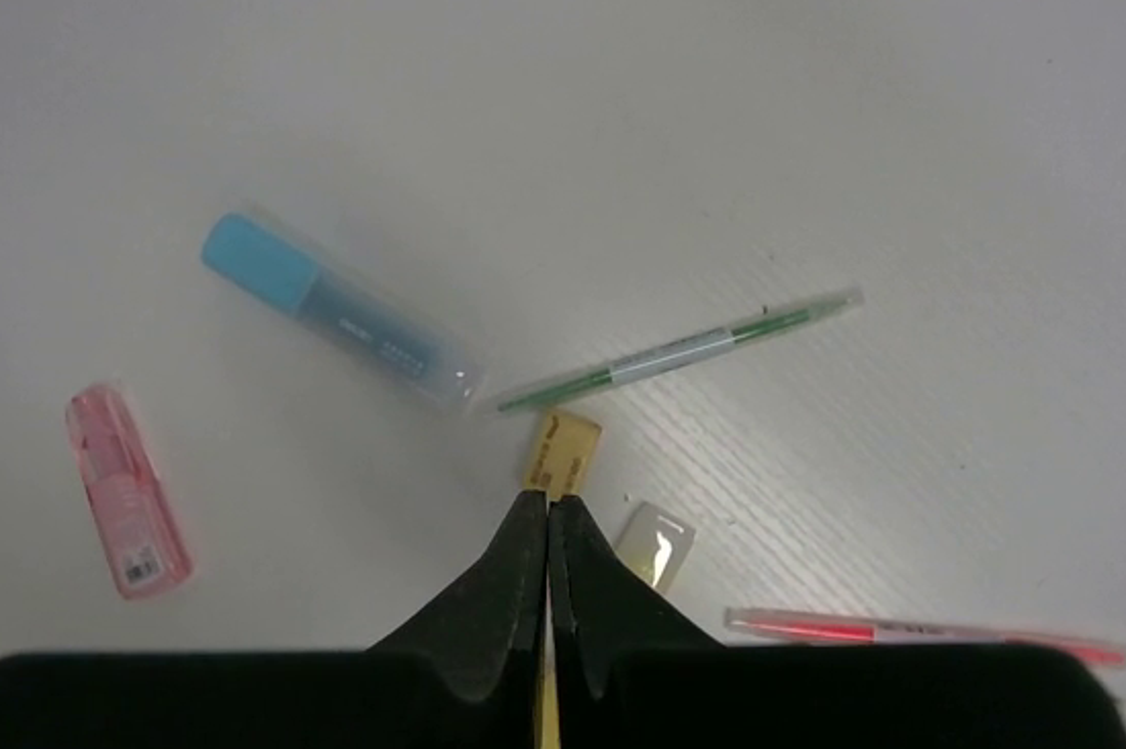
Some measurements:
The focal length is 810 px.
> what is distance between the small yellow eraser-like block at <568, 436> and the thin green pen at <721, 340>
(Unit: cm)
6.9 centimetres
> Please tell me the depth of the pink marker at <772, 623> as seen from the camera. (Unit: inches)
11.9 inches
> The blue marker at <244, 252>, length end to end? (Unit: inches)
4.6 inches
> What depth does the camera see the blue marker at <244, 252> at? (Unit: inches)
12.1 inches
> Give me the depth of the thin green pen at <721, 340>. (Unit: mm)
307 millimetres
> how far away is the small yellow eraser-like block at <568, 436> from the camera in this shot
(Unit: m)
0.301 metres
